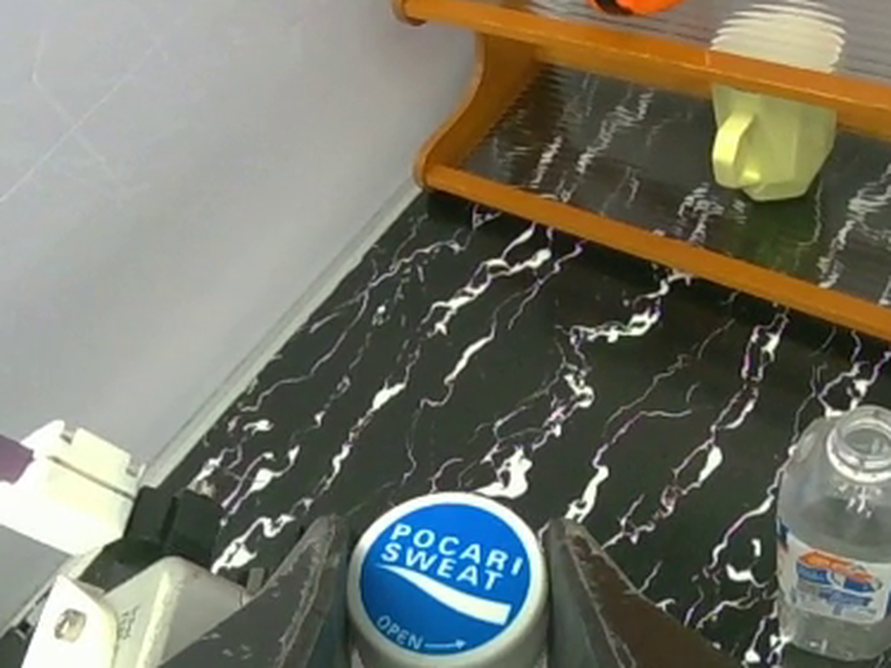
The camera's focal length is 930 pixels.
Which horizontal direction in the camera image points from the smaller bottle at (858, 536) toward the blue-topped cap at (447, 574): left or right? Format: JSON Answer: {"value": "left"}
To grab the blue-topped cap at (447, 574) from the side while staying clear of the smaller bottle at (858, 536), approach from its right or left side, camera's view? Format: JSON Answer: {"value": "left"}
